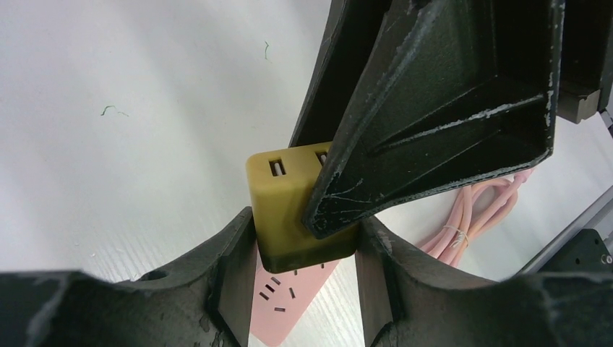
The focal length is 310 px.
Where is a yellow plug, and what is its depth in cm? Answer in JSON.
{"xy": [284, 170], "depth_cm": 11.3}
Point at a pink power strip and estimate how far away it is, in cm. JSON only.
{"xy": [286, 290], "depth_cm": 21.8}
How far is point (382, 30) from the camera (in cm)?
8.1
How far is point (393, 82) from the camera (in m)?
0.078
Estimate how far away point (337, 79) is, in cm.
11.4
